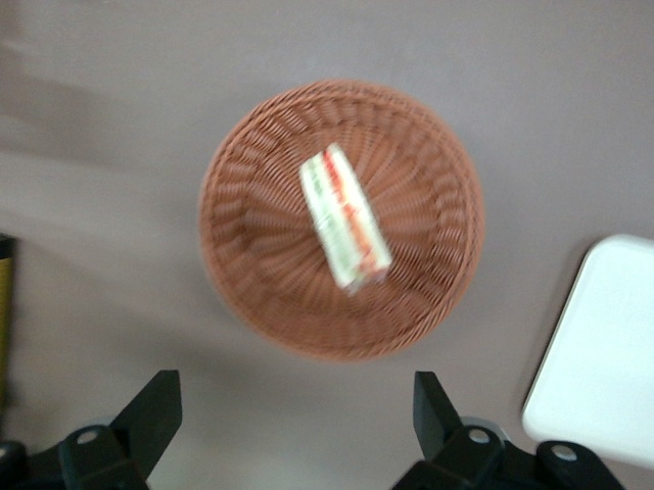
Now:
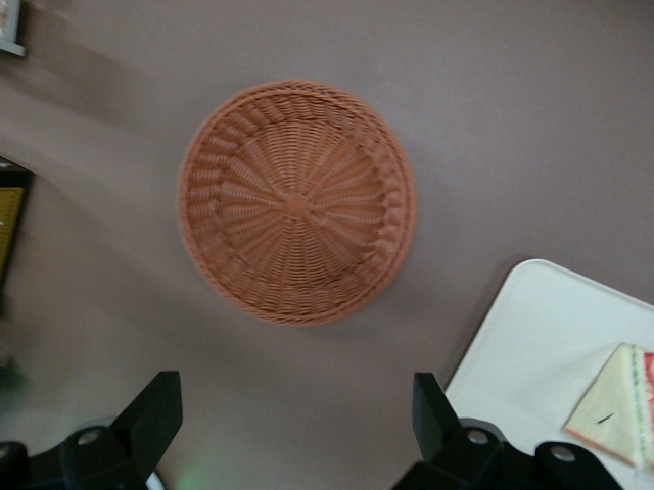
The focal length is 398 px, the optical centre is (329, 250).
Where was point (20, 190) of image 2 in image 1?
[7, 261]
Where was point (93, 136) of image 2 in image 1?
[80, 184]
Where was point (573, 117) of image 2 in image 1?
[640, 72]
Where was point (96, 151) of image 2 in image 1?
[87, 201]
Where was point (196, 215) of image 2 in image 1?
[225, 256]
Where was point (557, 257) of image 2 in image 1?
[636, 232]
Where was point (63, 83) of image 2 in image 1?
[32, 127]
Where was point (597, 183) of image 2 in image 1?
out of view
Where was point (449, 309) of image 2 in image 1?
[522, 308]
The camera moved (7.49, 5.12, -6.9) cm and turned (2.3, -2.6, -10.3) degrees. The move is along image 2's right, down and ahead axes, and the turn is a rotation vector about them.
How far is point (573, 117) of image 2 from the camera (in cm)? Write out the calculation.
Match in image 1: (640, 72)
Lens distortion: small
Without the rotation = (640, 72) rotated by (-2.3, 2.6, 10.3) degrees = (692, 145)
Parallax in x = 692 - 573 = 119 px
Pixels from centre = 692 - 329 = 363 px
Depth = (focal length * move right - pixels from centre * move ahead) / parallax = (398 * 7.49 - 363 * (-6.9)) / 119 = (2981.02 - (-2504.7)) / 119 = 5485.72 / 119 = 46.1 cm
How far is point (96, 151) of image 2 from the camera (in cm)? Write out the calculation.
Match in image 1: (87, 201)
Lens distortion: small
Without the rotation = (87, 201) rotated by (-2.3, 2.6, 10.3) degrees = (123, 179)
Parallax in y = 179 - 151 = 28 px
Pixels from centre = 179 - 250 = -71 px
Depth = (focal length * move down - pixels from centre * move ahead) / parallax = (398 * 5.12 - (-71) * (-6.9)) / 28 = (2037.76 - 489.9) / 28 = 1547.86 / 28 = 55.3 cm
